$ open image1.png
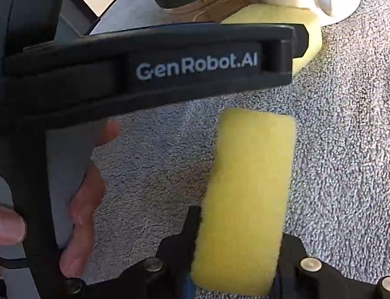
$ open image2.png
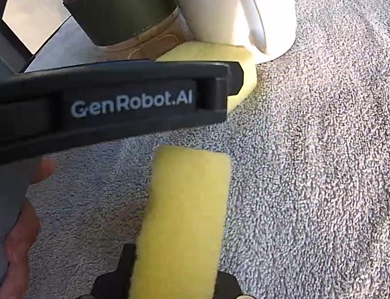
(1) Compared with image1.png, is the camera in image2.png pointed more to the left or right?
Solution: Right.
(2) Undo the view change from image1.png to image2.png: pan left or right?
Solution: Left.
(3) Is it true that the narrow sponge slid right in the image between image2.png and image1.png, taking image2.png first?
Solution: Yes.
